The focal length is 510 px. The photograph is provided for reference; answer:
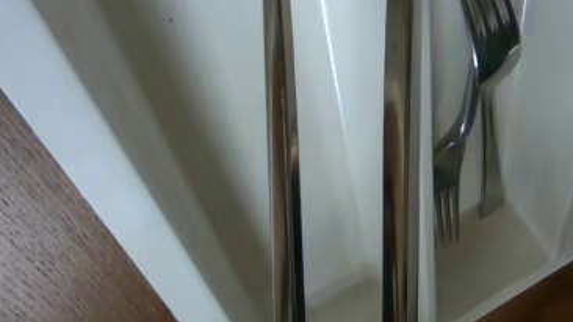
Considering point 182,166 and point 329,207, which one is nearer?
point 182,166

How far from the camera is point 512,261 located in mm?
316

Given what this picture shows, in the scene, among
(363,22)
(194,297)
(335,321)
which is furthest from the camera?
(335,321)

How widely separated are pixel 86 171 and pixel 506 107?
0.730 feet

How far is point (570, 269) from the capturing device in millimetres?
456

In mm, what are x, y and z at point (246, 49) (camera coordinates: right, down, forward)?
(-14, -41, 192)

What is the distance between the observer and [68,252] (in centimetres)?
21.2

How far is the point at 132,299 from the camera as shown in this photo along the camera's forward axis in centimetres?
24.1

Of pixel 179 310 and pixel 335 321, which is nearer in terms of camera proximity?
pixel 179 310

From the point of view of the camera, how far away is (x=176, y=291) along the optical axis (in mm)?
171

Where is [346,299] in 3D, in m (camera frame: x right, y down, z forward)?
(0.038, 0.087, 0.314)

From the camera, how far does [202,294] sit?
7.01 inches

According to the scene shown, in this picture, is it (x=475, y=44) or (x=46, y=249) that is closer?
(x=46, y=249)

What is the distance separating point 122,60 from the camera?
17.0 centimetres

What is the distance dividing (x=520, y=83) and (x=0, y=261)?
0.252m

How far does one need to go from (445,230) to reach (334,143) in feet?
0.385

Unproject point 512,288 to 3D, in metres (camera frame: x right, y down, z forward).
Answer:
(0.147, 0.083, 0.312)

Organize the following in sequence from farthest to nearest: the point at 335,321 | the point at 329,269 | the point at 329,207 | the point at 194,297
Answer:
the point at 335,321 → the point at 329,269 → the point at 329,207 → the point at 194,297

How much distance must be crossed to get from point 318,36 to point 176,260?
0.329ft

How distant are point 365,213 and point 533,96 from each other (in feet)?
0.361

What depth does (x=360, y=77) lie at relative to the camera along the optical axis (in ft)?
0.706

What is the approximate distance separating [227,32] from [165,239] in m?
0.076

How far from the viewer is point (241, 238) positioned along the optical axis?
0.241 meters
